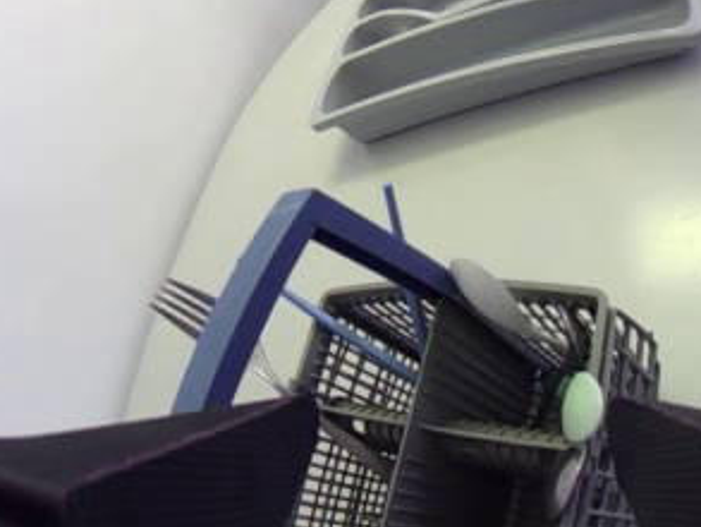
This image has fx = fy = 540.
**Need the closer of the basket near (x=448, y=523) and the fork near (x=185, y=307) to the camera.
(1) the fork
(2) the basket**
2

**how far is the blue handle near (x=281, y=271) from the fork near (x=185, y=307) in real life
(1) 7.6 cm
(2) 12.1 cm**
2

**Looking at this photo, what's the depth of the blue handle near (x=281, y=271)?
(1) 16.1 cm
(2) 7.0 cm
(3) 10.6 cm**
1

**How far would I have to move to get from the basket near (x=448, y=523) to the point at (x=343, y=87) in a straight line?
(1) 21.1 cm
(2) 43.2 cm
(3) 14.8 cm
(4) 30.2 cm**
2

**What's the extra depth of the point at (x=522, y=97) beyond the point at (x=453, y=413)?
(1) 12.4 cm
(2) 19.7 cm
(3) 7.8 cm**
2

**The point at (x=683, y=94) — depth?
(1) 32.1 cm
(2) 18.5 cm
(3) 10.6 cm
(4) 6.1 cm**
1

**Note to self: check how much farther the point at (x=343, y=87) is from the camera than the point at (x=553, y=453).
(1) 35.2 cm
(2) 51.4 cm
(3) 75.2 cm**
1

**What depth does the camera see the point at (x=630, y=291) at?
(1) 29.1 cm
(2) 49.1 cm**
1

